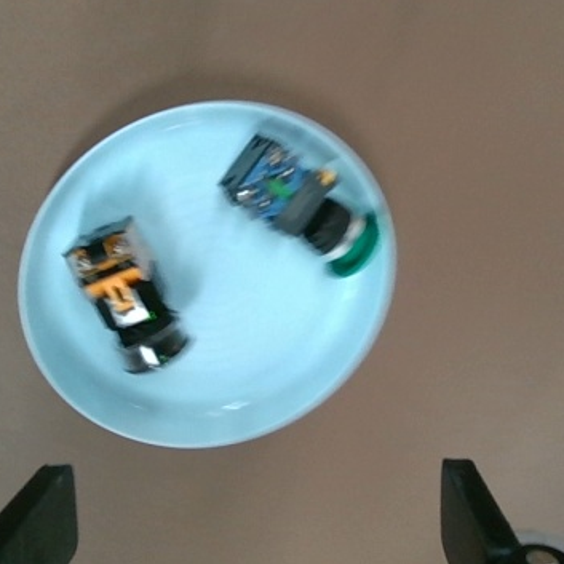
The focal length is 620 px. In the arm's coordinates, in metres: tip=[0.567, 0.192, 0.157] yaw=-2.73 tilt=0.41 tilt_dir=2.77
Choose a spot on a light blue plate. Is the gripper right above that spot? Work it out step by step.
Light blue plate: pixel (283, 329)
Going straight down, the gripper lands at: (180, 249)
Offset right in the image: about 0.052 m
Offset up in the image: about -0.056 m
Image right, in the arm's axes = (cos(yaw), sin(yaw)) = (cos(-2.73), sin(-2.73)) = (-0.916, -0.400)
Image up, in the arm's axes = (-sin(yaw), cos(yaw)) = (0.400, -0.916)
Move = offset right * image right + offset up * image up = 0.052 * (-0.916, -0.400) + (-0.056) * (0.400, -0.916) = (-0.070, 0.030) m
Goal = tip + move = (0.567, 0.192) + (-0.070, 0.030) = (0.497, 0.222) m
Distance to move = sqrt((-0.070)^2 + 0.030^2) = 0.076 m
Lined up (within 0.02 m)? 0.076 >= 0.02, so no
